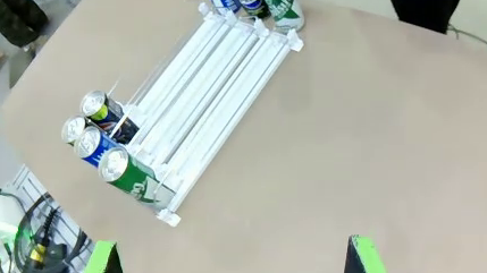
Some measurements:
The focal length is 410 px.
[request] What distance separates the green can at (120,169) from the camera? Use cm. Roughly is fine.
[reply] 54 cm
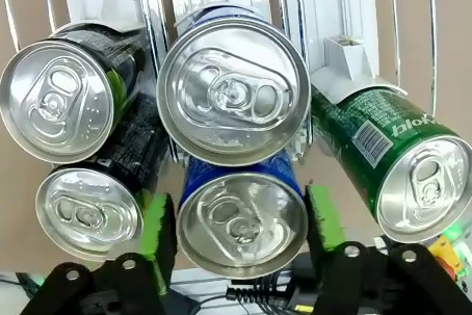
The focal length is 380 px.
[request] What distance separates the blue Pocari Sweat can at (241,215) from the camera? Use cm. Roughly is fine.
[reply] 14 cm
